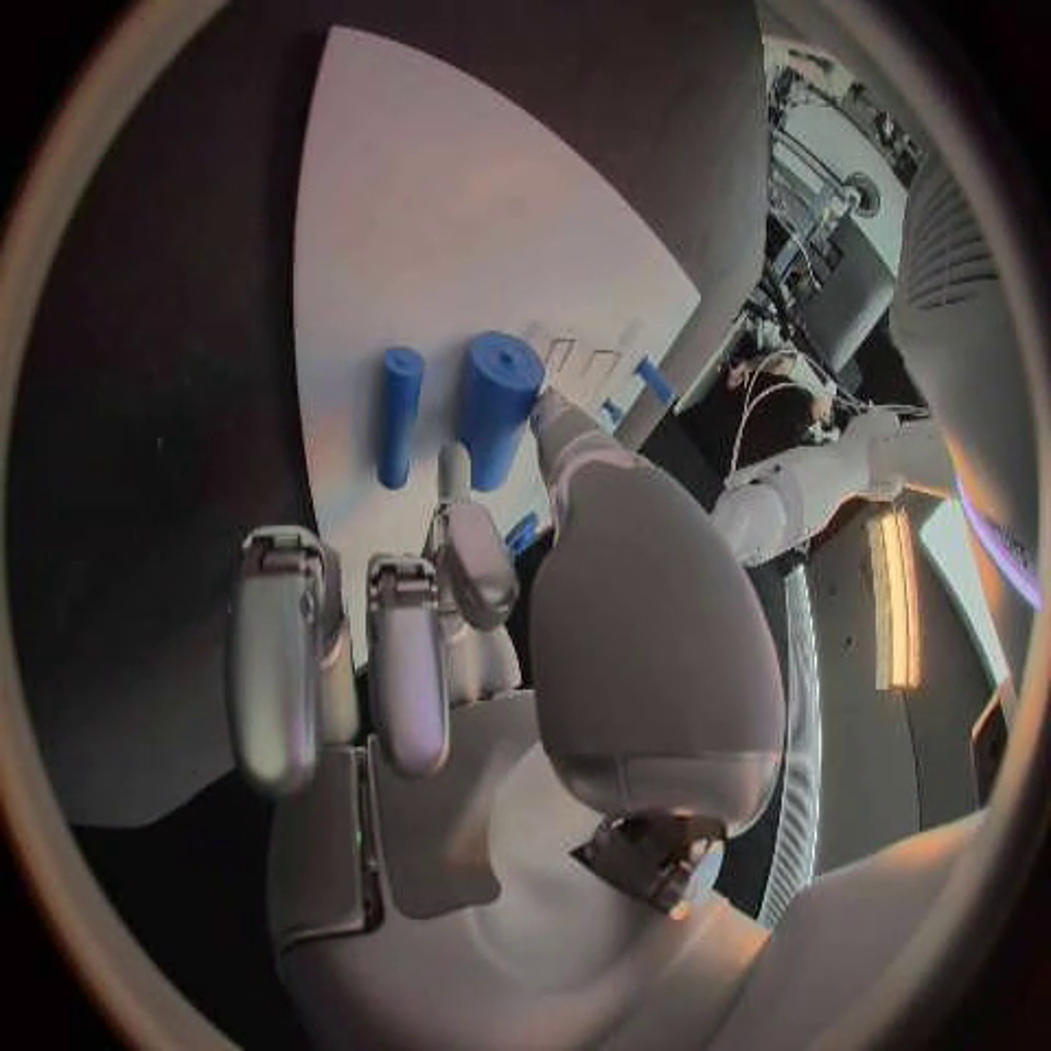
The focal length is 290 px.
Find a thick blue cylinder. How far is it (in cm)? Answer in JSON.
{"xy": [403, 371], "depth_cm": 8.7}
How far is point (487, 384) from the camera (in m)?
0.107
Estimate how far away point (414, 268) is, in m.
0.078
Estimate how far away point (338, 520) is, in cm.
12.8
